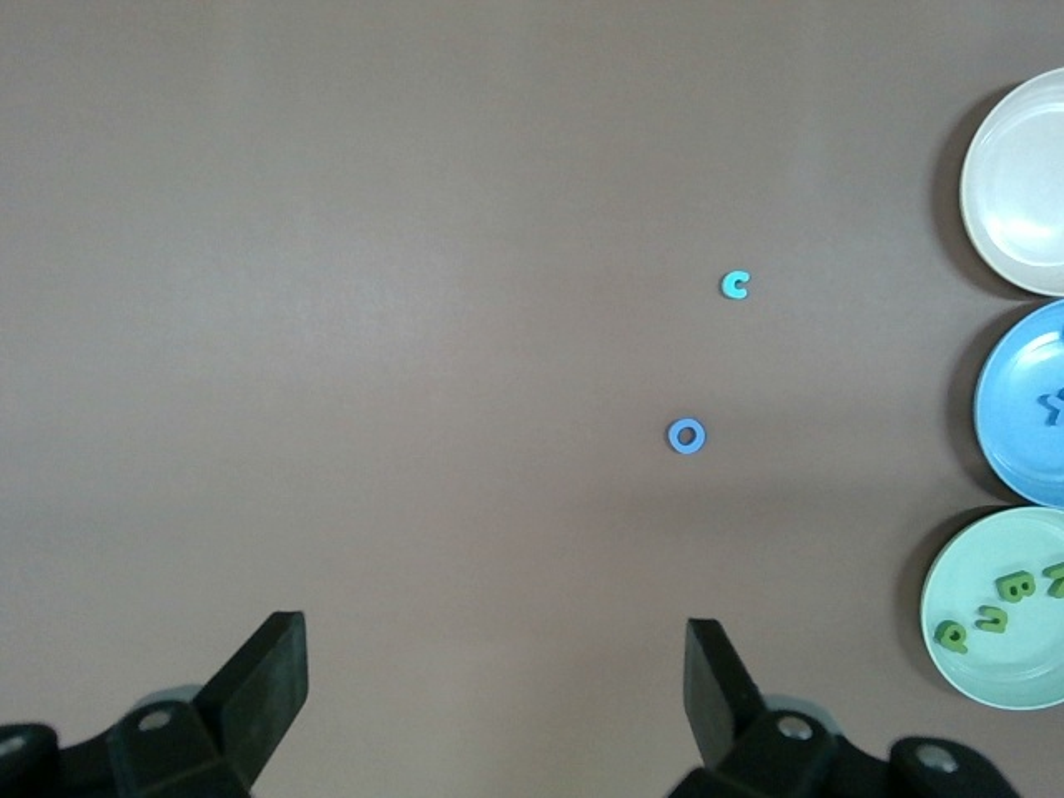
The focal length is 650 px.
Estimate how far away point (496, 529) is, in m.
0.619
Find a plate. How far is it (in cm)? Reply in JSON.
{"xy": [1009, 664], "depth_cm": 62.6}
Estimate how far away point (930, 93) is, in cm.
58.1
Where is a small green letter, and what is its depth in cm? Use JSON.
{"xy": [951, 635], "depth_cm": 61.7}
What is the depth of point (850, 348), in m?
0.603
